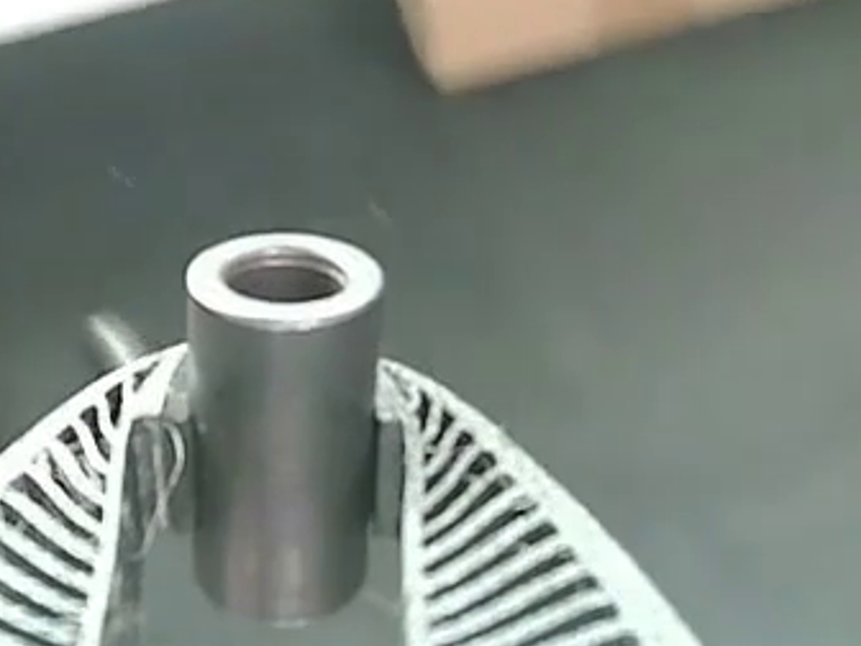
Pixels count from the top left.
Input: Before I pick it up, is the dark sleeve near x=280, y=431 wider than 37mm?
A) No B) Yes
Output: A
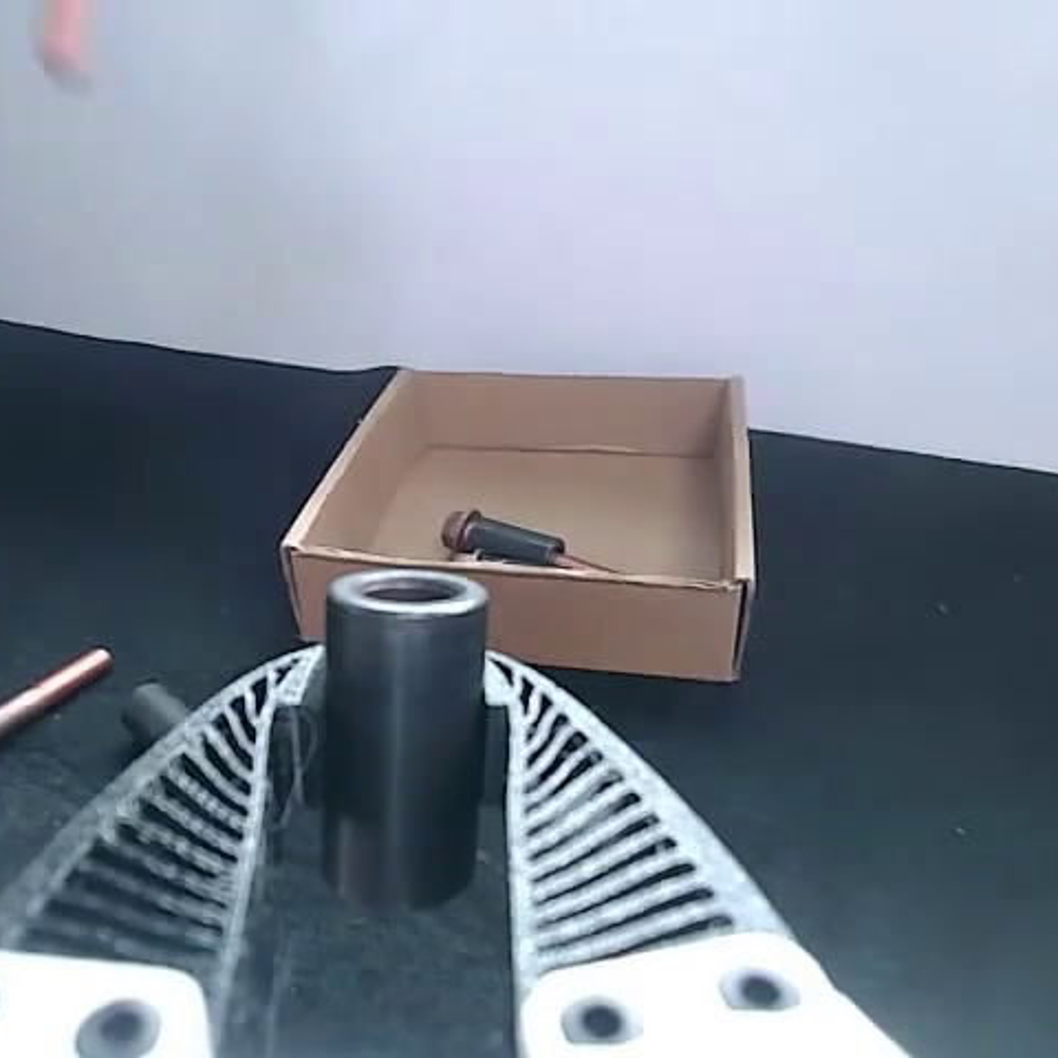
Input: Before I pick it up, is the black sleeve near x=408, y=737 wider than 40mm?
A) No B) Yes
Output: A
